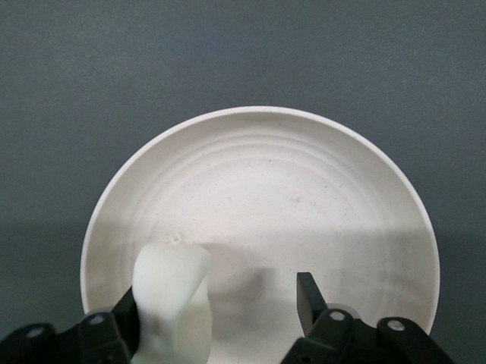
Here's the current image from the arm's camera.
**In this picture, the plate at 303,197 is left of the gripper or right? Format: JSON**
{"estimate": "right"}

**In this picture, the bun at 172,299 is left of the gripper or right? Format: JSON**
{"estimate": "left"}

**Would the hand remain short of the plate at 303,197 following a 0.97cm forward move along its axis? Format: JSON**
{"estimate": true}

